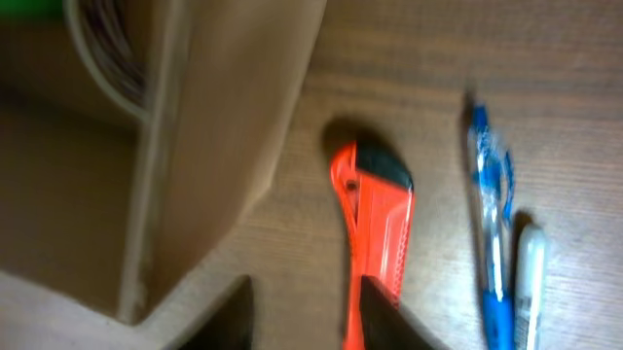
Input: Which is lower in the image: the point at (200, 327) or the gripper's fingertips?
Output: the point at (200, 327)
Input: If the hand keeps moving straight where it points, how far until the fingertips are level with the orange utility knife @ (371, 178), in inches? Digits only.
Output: 2.1
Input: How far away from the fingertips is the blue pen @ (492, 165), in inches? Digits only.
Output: 3.8
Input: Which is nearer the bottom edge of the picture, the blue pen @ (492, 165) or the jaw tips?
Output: the jaw tips
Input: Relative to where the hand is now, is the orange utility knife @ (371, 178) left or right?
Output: right
